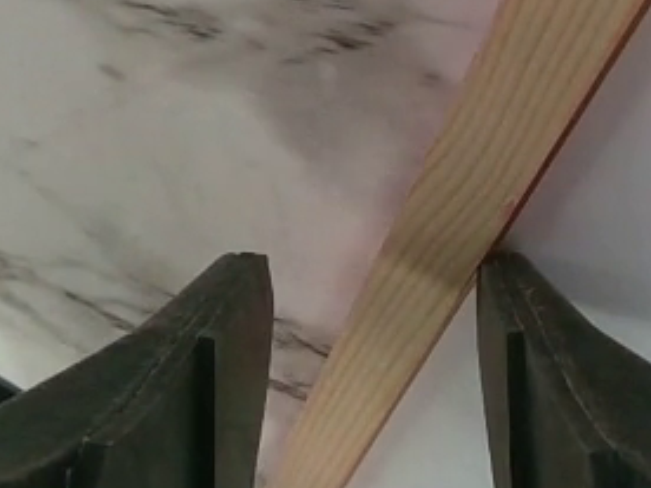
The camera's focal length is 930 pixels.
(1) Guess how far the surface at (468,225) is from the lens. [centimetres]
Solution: I'd estimate 15.0 cm.
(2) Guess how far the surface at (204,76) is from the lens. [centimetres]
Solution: I'd estimate 17.1 cm.
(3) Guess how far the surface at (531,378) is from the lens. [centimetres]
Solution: I'd estimate 9.4 cm.
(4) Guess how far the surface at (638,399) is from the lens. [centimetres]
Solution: I'd estimate 8.5 cm.
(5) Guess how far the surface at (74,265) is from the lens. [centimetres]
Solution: I'd estimate 24.0 cm.
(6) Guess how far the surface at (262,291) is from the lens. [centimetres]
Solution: I'd estimate 14.0 cm.
